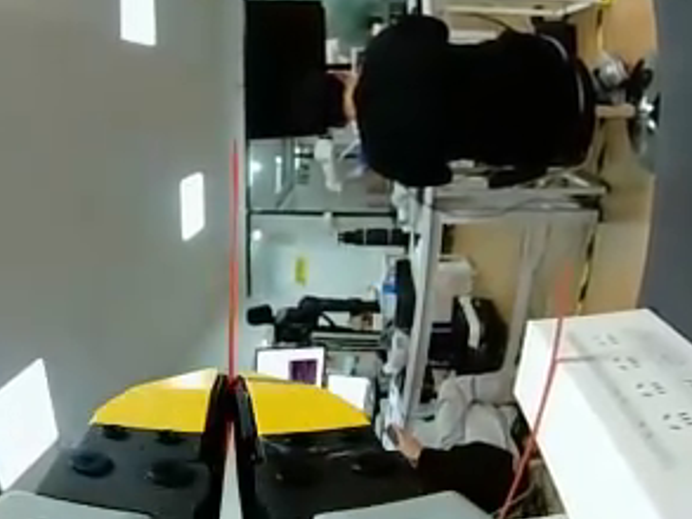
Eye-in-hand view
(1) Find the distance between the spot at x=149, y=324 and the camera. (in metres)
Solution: 3.94 meters
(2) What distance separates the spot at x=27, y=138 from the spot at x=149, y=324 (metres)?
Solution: 2.18 meters
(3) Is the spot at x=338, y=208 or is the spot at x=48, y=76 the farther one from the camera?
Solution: The spot at x=338, y=208
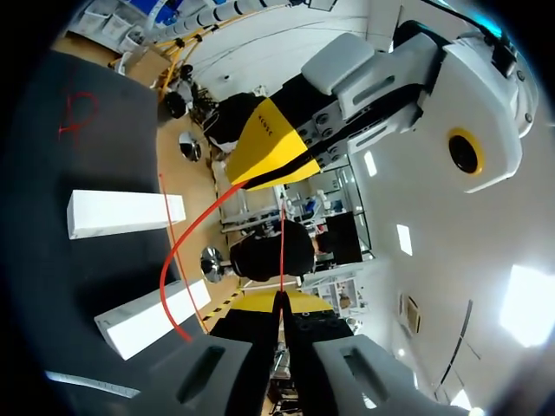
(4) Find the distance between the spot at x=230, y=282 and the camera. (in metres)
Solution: 1.90 meters
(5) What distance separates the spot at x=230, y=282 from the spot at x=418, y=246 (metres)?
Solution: 2.97 meters
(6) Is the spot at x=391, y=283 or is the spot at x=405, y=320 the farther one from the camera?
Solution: The spot at x=391, y=283
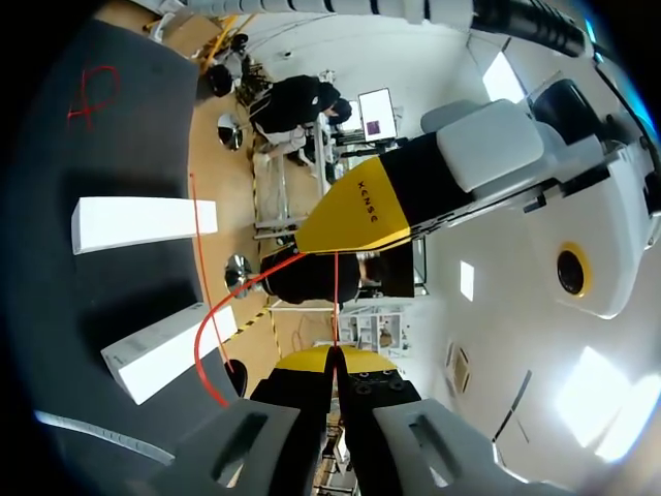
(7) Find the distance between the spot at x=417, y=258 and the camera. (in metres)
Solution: 6.01 meters
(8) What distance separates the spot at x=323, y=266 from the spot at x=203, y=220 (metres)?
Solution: 1.12 meters
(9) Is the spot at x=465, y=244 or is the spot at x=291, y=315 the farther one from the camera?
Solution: The spot at x=465, y=244
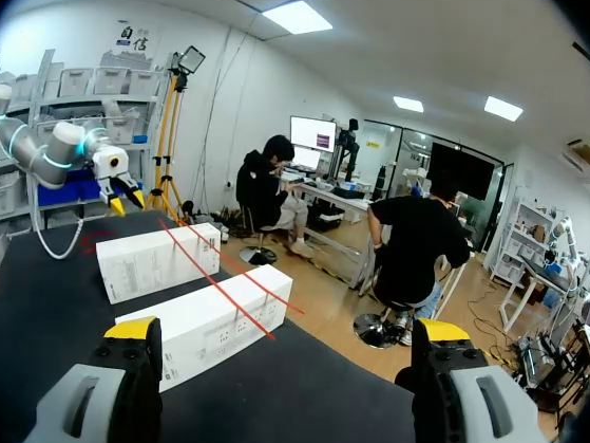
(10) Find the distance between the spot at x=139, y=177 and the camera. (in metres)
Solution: 1.90 meters
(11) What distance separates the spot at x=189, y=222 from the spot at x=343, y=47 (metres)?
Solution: 2.93 meters
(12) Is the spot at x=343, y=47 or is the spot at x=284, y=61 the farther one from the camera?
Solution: The spot at x=284, y=61
